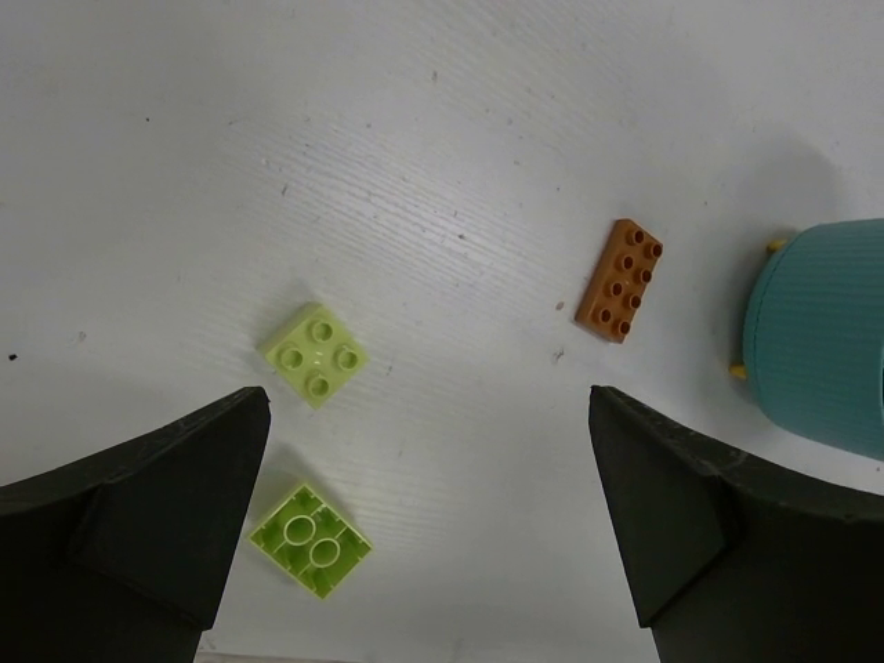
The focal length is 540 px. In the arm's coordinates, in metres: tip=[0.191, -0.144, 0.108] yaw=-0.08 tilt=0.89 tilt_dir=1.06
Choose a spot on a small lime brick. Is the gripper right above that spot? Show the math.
Small lime brick: at (314, 352)
Where the gripper would land: (341, 361)
Error right in the image: about -0.010 m
Error up in the image: about 0.004 m
Image right, in the arm's axes = (cos(yaw), sin(yaw)) = (cos(-0.08), sin(-0.08)) = (0.997, -0.080)
Image up, in the arm's axes = (-sin(yaw), cos(yaw)) = (0.080, 0.997)
Move = error right * image right + error up * image up = -0.010 * (0.997, -0.080) + 0.004 * (0.080, 0.997) = (-0.010, 0.005) m
Target = tip + move = (0.191, -0.144) + (-0.010, 0.005) = (0.181, -0.139) m
Distance to move = sqrt((-0.010)^2 + 0.005^2) = 0.011 m
Lined up (within 0.02 m)? 0.011 < 0.02, so yes
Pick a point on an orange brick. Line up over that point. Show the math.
Orange brick: at (625, 270)
Where the gripper would land: (341, 361)
Error right in the image: about 0.161 m
Error up in the image: about 0.037 m
Image right, in the arm's axes = (cos(yaw), sin(yaw)) = (cos(-0.08), sin(-0.08)) = (0.997, -0.080)
Image up, in the arm's axes = (-sin(yaw), cos(yaw)) = (0.080, 0.997)
Move = error right * image right + error up * image up = 0.161 * (0.997, -0.080) + 0.037 * (0.080, 0.997) = (0.163, 0.024) m
Target = tip + move = (0.191, -0.144) + (0.163, 0.024) = (0.354, -0.120) m
Distance to move = sqrt(0.163^2 + 0.024^2) = 0.165 m
Lined up already (within 0.02 m)? 0.165 >= 0.02, so no
